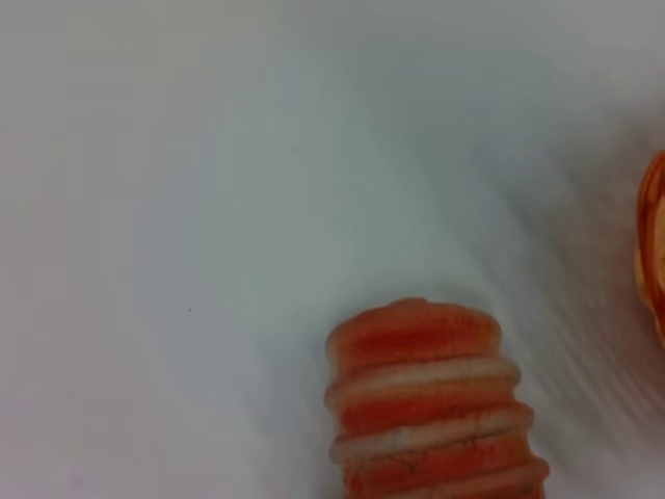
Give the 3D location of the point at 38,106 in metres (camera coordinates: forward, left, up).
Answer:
(0.249, 0.111, 0.057)

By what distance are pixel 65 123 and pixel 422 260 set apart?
148 millimetres

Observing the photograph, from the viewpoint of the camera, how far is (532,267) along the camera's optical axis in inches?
9.77

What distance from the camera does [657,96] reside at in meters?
0.282

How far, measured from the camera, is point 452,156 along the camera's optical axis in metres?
0.261

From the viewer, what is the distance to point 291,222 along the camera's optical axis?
24.4 centimetres

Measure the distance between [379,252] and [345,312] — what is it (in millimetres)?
28

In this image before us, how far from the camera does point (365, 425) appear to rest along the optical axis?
17.7cm

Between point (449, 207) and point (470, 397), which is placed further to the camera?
point (449, 207)

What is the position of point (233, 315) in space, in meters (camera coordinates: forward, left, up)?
(0.229, 0.033, -0.023)

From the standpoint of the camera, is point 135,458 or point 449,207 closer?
point 135,458

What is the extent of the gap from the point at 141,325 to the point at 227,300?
0.031 m

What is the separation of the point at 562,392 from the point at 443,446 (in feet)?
0.261

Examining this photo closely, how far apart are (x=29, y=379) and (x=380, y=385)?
0.121 meters

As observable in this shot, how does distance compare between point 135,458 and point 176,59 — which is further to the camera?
point 176,59

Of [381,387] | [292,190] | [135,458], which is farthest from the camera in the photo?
[292,190]

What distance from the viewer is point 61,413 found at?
213mm

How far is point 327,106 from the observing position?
0.863ft

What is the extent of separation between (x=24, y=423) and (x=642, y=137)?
26.5cm

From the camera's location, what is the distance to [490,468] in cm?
17.6

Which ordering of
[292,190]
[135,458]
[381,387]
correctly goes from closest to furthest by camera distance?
[381,387] → [135,458] → [292,190]

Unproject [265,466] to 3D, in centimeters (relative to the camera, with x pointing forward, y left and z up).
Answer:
(21.3, 2.0, -7.2)

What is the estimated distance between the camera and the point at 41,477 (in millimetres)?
205
